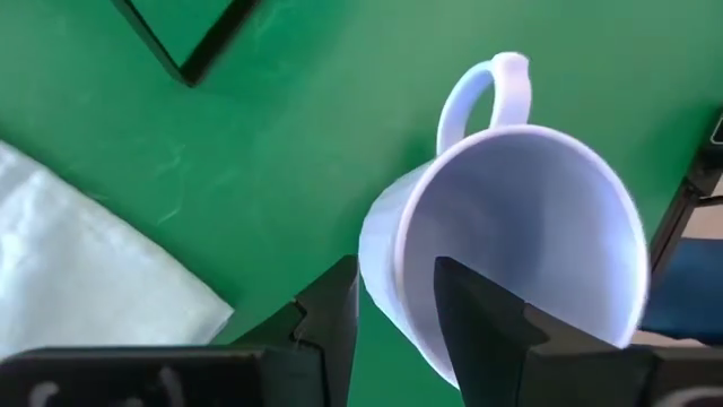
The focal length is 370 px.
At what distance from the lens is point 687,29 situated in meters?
0.280

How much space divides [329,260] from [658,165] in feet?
0.822

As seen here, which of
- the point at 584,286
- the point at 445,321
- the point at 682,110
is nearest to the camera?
the point at 445,321

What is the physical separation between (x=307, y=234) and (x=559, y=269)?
0.132 meters

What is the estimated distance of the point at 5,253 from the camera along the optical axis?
0.574 feet

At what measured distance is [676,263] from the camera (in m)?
0.270

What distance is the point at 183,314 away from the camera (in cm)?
19.4

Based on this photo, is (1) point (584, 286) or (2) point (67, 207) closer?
(1) point (584, 286)

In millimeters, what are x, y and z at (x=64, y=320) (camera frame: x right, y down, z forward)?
(-150, 57, 181)

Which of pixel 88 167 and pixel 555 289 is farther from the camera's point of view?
pixel 88 167

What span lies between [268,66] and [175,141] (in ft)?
0.219

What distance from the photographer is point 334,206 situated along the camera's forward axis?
217 millimetres

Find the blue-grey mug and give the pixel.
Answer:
(510, 236)

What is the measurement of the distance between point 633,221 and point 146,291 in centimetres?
21.5

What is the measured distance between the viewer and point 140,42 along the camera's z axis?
0.194 m

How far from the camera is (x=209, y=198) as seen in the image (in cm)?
20.1

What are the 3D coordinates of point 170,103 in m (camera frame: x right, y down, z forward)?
(-0.106, -0.056, 0.197)

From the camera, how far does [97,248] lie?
18.5 centimetres
